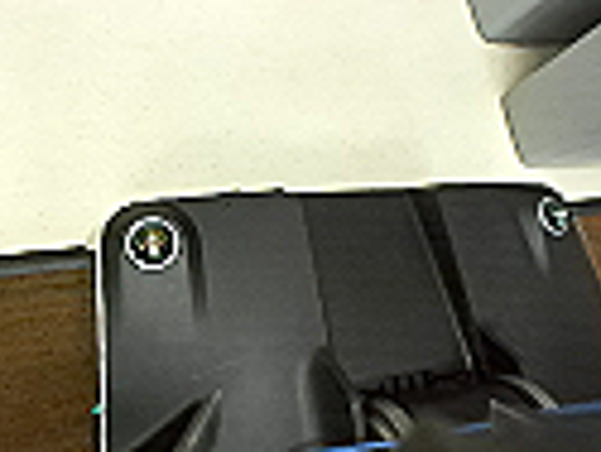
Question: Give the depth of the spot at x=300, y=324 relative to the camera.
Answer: 46.6 centimetres

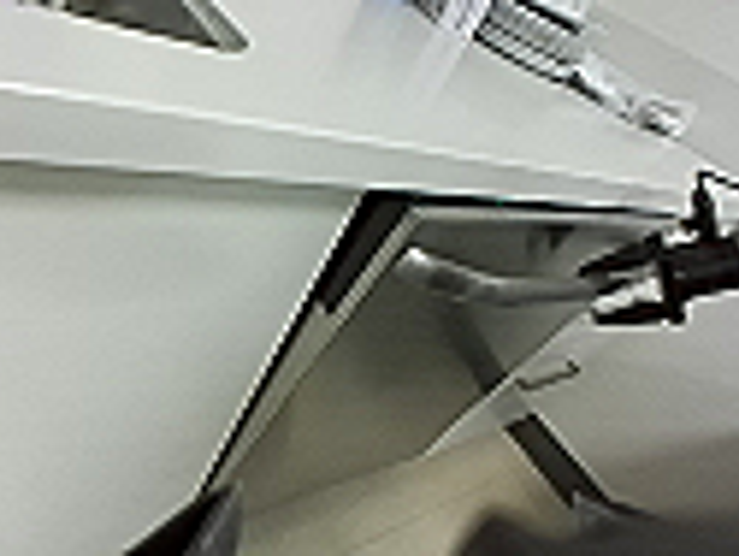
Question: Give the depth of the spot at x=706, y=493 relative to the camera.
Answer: 130.4 centimetres

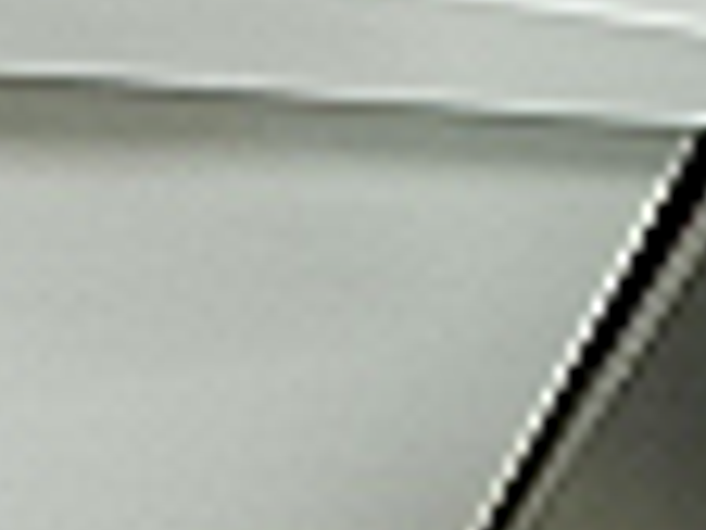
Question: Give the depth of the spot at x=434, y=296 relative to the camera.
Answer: 45.4 centimetres

